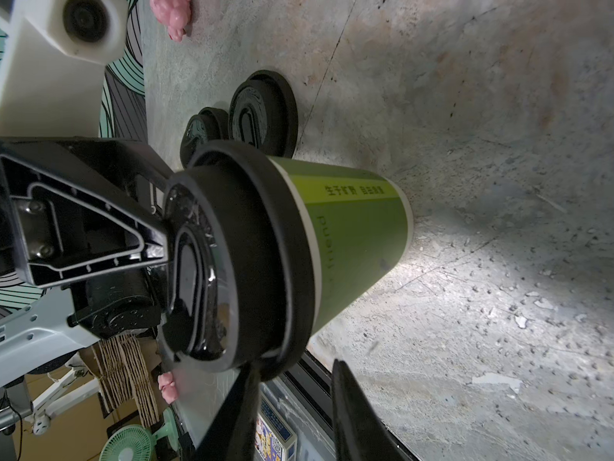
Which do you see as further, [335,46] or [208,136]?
[208,136]

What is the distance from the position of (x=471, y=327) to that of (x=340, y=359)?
108mm

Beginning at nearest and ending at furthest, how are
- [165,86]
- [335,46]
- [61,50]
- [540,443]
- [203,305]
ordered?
[203,305] < [61,50] < [540,443] < [335,46] < [165,86]

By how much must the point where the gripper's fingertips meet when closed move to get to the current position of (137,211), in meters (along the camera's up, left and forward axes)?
(0.057, 0.071, 0.019)

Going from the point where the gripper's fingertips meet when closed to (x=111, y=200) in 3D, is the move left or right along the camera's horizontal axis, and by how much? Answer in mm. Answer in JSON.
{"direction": "left", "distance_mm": 82}

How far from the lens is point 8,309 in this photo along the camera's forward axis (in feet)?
1.64

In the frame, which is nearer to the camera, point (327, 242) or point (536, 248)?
point (327, 242)

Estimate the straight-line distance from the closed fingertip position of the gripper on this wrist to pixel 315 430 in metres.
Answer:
0.20

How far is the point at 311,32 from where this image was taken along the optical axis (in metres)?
0.19

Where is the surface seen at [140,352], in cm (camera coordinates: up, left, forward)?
(-29.8, 43.5, 65.7)

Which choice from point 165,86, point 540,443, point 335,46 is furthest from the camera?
point 165,86

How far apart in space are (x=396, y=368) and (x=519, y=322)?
8.1 centimetres

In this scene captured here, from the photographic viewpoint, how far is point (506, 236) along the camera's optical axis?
12.9 centimetres

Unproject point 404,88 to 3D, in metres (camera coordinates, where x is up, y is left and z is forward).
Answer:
(0.076, -0.055, 0.150)

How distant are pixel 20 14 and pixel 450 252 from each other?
0.22 metres

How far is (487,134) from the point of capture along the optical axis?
0.418 ft

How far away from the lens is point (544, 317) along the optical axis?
12.4 cm

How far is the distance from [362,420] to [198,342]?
5.9 cm

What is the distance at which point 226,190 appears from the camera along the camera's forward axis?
0.08m

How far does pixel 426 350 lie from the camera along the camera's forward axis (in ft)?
0.54

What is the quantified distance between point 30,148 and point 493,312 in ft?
0.76

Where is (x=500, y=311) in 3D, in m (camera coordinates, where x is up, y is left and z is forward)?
(-0.038, -0.096, 0.135)

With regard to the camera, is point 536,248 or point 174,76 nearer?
point 536,248

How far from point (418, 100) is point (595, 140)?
73mm

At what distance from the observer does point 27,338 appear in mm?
256

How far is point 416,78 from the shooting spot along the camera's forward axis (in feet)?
0.47

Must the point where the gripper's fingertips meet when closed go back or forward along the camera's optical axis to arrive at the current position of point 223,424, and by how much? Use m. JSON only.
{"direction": "back", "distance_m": 0.030}
